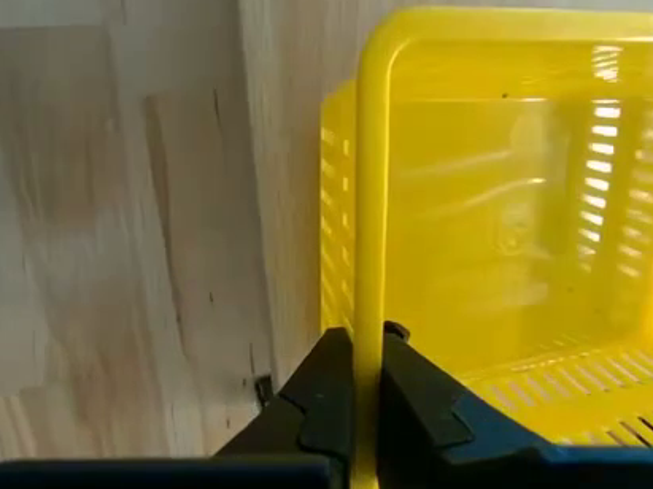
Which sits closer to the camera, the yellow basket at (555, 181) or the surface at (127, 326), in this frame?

The surface at (127, 326)

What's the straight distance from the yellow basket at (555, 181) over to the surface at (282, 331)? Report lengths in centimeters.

About 12.9cm

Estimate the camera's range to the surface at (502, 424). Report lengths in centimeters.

About 6.6cm

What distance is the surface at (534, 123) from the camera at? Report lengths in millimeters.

About 207mm

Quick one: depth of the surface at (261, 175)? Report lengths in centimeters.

About 18.3cm

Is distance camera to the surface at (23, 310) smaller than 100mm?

No

